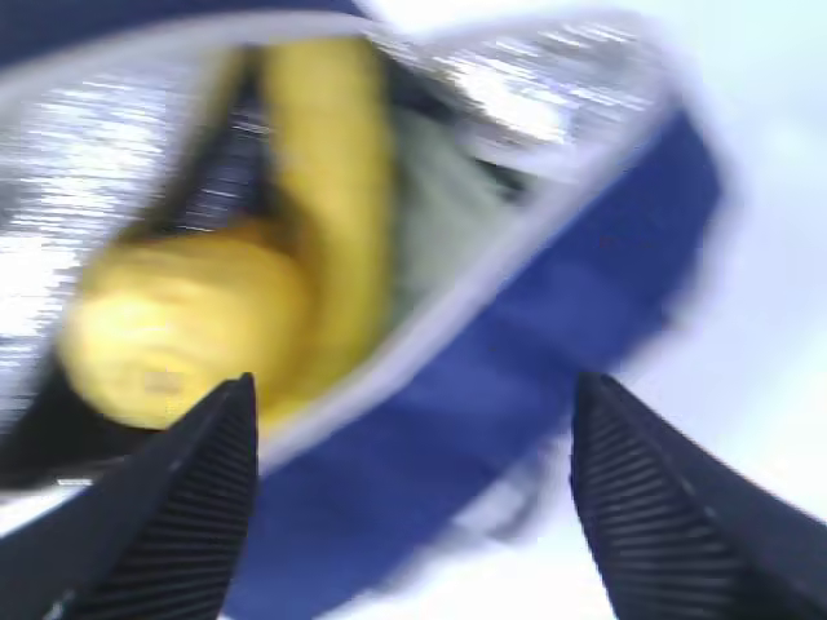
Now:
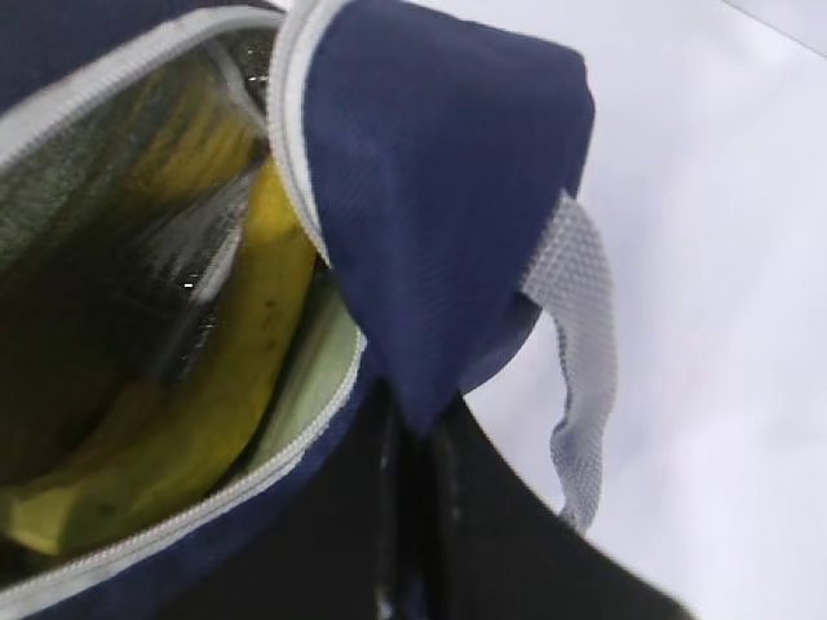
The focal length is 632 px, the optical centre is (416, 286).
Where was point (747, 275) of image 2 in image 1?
out of view
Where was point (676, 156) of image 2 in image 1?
out of view
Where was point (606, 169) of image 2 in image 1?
out of view
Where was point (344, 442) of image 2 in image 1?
on the gripper
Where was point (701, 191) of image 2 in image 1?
out of view
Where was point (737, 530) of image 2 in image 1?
out of view
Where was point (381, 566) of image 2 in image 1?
on the gripper
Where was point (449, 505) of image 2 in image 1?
on the gripper
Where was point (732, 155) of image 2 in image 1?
out of view
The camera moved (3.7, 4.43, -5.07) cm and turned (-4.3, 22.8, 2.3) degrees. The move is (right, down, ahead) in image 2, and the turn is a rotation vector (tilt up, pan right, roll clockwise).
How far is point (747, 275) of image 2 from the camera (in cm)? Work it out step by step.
Same point in image 1: out of view, so can't triangulate
Estimated depth ≈ 36.8 cm
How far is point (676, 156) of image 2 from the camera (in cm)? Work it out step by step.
Same point in image 1: out of view, so can't triangulate
Estimated depth ≈ 37.8 cm
